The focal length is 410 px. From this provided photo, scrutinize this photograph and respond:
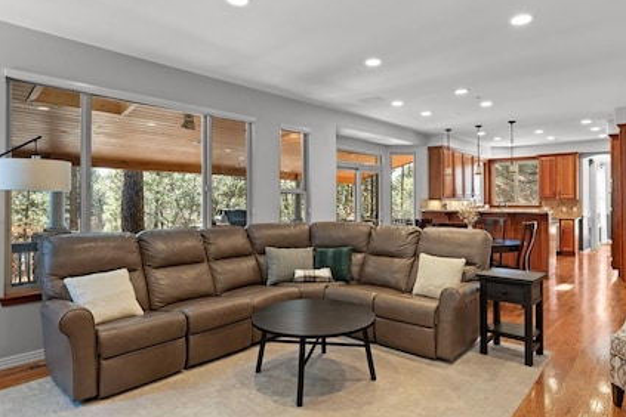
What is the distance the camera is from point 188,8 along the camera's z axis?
10.2 feet

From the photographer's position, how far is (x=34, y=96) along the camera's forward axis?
374 centimetres

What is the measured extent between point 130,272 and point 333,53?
9.07ft

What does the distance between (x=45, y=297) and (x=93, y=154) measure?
1.48 metres

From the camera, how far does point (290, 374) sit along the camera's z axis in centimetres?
313

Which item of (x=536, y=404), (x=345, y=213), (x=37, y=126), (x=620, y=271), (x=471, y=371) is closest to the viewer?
(x=536, y=404)

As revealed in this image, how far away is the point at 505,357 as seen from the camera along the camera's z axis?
3.35 metres

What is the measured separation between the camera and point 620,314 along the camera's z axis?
448cm

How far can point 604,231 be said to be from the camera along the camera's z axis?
10805mm

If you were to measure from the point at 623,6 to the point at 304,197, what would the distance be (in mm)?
4218

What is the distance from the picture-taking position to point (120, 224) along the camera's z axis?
4282 millimetres

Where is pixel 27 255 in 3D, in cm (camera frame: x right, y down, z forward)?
(-247, 40, 373)

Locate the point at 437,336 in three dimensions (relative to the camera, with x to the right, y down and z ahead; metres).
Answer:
(1.03, 1.05, 3.29)

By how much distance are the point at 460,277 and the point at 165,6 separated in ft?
10.8

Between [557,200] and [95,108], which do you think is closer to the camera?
[95,108]

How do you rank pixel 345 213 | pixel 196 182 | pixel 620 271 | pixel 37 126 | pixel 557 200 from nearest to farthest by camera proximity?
1. pixel 37 126
2. pixel 196 182
3. pixel 620 271
4. pixel 345 213
5. pixel 557 200

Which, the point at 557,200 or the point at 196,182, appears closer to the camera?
the point at 196,182

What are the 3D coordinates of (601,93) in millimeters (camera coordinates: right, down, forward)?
(3870, -1536, 5118)

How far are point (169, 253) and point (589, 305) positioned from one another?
4985mm

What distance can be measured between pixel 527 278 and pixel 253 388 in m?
2.29

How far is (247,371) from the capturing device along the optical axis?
323 centimetres

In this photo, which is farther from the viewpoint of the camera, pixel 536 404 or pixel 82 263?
pixel 82 263

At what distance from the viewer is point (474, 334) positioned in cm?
360
